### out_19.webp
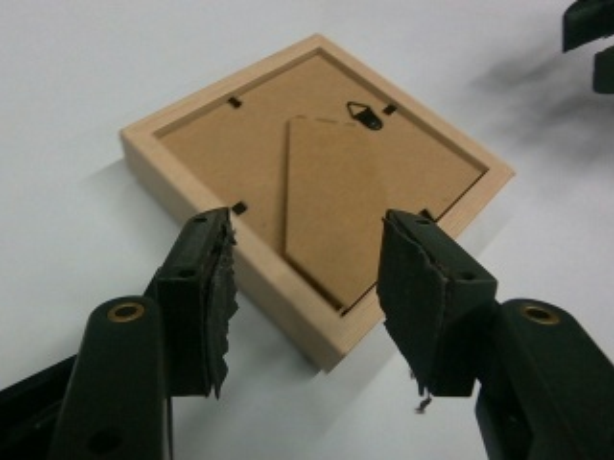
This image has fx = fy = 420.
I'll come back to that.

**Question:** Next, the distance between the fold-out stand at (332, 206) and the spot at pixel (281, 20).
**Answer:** 6.8 inches

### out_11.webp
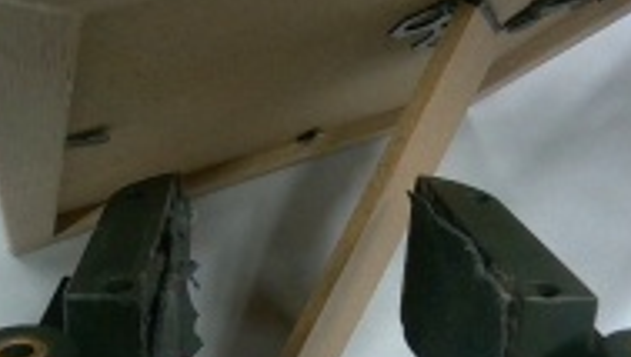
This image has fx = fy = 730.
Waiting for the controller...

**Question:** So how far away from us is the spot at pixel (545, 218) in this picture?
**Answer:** 7.2 inches

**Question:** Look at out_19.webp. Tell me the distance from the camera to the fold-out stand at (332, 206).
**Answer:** 6.3 inches

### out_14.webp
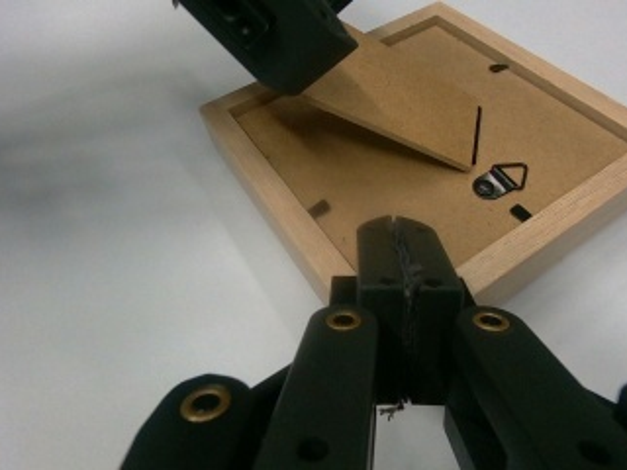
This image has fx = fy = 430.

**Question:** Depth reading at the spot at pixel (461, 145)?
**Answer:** 5.4 inches

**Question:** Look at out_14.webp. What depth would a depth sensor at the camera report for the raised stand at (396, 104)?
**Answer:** 5.4 inches

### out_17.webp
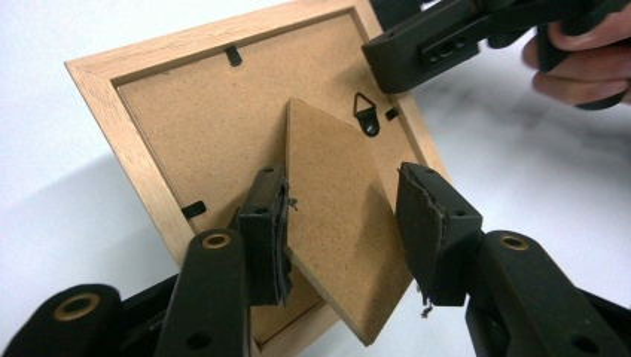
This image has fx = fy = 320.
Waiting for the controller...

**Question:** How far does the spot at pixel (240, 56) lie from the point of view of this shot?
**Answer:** 4.4 inches

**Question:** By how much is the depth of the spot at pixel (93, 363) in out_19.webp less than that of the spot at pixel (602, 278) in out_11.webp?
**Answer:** 4.6 inches

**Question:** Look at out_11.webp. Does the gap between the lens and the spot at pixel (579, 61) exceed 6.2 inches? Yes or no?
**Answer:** yes

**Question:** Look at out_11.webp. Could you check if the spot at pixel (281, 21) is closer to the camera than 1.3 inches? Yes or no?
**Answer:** no

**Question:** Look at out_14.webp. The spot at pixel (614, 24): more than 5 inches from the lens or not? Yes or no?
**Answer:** yes

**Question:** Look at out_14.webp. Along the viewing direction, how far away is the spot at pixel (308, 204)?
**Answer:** 5.3 inches

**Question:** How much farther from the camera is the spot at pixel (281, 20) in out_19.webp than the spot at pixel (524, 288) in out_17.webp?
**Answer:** 8.6 inches

